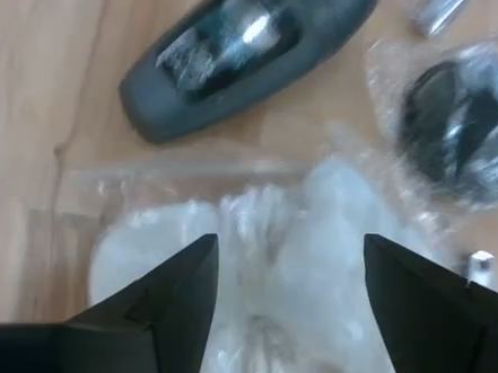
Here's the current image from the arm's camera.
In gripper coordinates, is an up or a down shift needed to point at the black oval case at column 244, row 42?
up

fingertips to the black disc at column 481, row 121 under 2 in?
no

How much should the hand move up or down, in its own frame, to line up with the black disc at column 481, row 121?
up: 1.0 in

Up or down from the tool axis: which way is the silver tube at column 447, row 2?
up

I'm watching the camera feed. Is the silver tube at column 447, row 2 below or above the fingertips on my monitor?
above

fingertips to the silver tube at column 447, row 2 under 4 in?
no

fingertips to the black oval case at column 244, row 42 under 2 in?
no

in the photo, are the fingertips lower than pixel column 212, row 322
no

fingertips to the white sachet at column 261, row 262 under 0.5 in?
no

